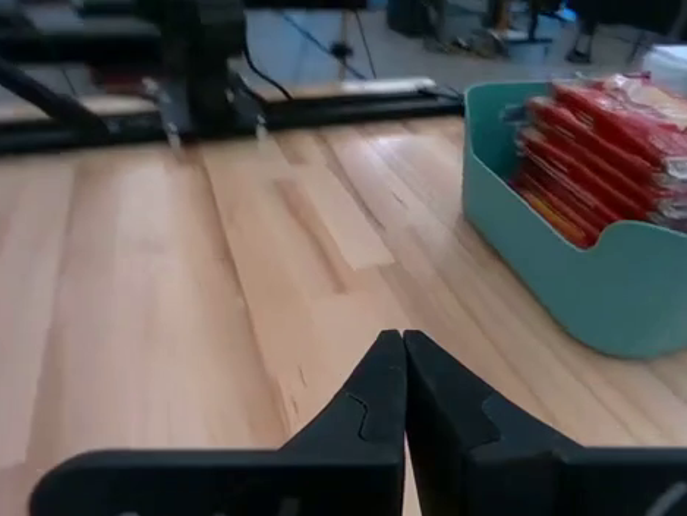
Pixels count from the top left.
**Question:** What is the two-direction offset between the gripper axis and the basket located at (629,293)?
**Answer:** The alignment correction needed for the basket located at (629,293) in gripper coordinates is 6.3 inches to the right and 2.6 inches down.

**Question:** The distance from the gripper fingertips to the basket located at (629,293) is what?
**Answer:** Measured from the fingertips, the basket located at (629,293) is 9.9 inches away.

